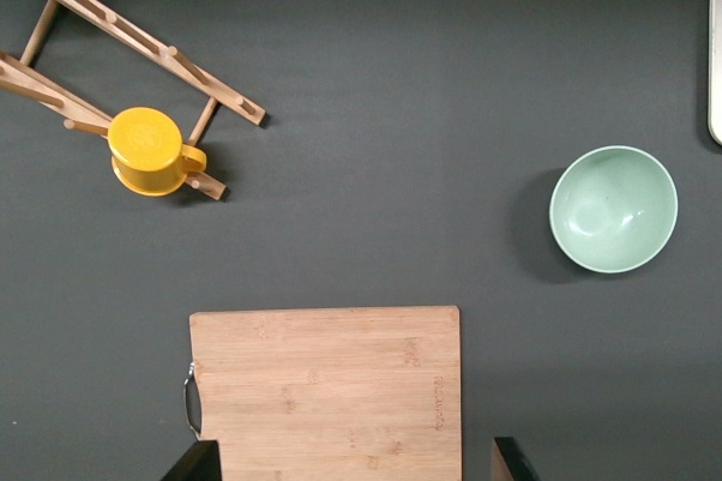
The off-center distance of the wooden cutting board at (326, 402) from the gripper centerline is 6.6 cm left.
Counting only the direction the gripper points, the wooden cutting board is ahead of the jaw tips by 40.4 cm.
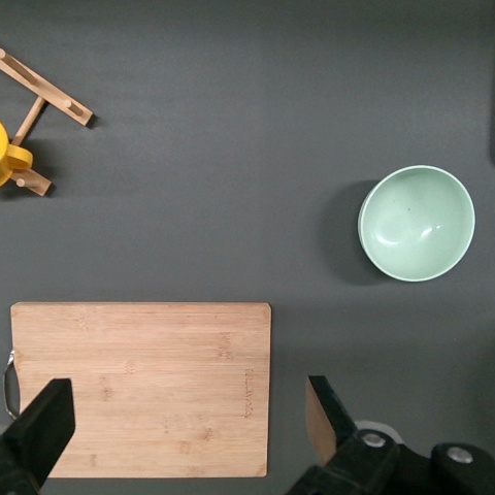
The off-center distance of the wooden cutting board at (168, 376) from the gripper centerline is 5.3 cm left.
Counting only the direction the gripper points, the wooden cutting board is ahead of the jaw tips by 34.4 cm.
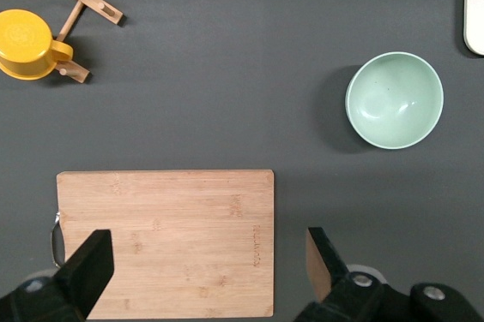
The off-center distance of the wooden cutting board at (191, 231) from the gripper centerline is 5.2 cm left.
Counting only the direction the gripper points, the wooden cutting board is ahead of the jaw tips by 33.9 cm.
